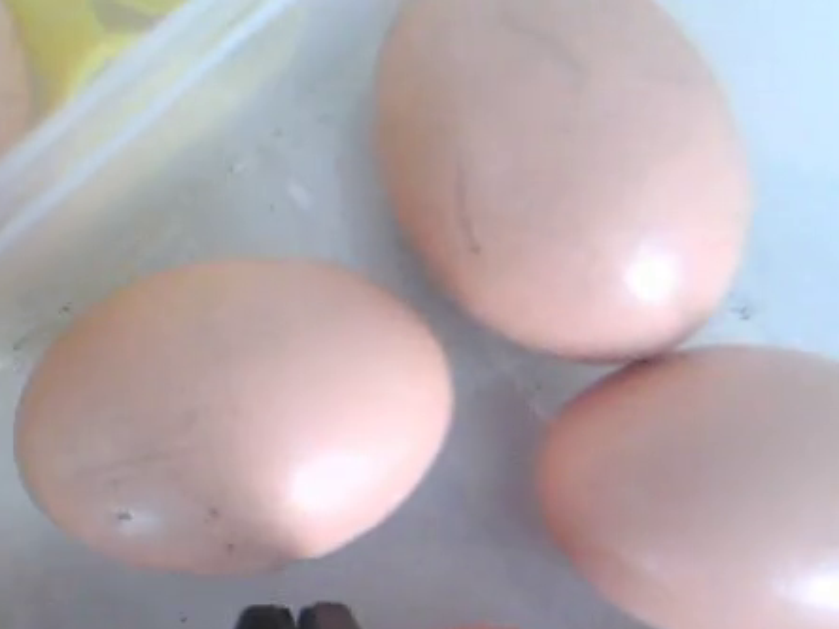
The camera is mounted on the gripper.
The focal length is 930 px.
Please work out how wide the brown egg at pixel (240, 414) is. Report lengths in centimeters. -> Approx. 3.8 cm
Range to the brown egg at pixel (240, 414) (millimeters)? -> Approx. 109 mm
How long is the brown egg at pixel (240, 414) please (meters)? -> Approx. 0.054 m
